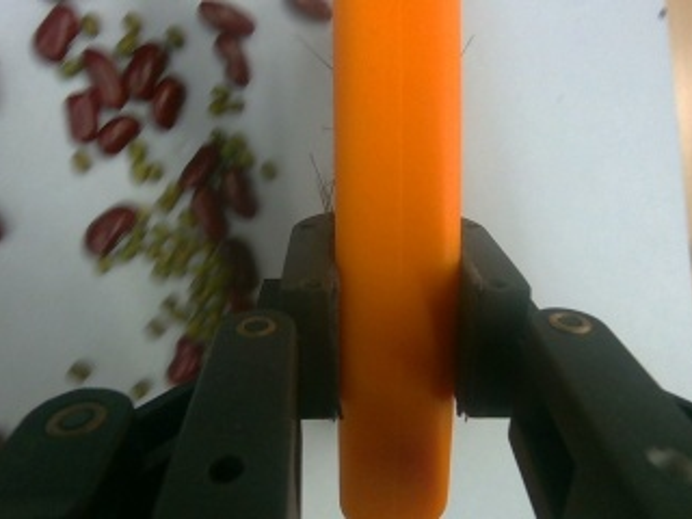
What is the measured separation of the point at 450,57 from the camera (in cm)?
7.1

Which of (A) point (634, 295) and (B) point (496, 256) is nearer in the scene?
(B) point (496, 256)

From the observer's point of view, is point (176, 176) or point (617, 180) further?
point (617, 180)

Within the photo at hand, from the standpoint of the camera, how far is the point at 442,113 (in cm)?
7.1

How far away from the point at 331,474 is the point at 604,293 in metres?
0.165

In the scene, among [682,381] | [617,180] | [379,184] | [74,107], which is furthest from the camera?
[682,381]

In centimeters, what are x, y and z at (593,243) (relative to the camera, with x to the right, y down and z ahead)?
(12.3, -0.8, 23.1)

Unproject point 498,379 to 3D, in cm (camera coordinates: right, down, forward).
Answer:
(2.4, 1.9, 7.4)

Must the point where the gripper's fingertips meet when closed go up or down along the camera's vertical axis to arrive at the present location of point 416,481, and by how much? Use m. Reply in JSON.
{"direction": "down", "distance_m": 0.029}

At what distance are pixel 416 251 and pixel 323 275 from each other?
15mm

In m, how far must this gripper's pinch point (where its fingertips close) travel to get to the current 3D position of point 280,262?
0.052

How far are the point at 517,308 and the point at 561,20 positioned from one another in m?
0.189

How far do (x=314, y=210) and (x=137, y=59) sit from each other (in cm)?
6.7

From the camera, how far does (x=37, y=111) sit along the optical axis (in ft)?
0.390

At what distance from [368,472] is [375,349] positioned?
0.023 metres

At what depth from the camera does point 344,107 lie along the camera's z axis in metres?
0.072

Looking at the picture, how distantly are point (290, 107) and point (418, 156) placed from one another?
90 millimetres

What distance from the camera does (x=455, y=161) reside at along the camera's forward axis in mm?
73

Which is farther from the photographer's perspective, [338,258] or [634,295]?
[634,295]

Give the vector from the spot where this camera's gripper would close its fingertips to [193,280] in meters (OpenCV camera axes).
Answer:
(-0.055, -0.002, 0.028)

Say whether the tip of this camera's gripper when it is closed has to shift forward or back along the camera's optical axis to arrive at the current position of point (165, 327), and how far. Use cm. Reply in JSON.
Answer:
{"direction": "forward", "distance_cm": 2.6}

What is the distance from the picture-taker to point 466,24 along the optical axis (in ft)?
0.589

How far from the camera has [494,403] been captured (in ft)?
0.249

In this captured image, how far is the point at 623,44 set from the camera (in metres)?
0.227

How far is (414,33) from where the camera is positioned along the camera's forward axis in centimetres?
6.9

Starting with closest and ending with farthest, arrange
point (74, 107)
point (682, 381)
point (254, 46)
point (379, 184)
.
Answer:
point (379, 184)
point (74, 107)
point (254, 46)
point (682, 381)

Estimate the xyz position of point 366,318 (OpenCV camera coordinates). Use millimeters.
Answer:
(3, 9, 74)
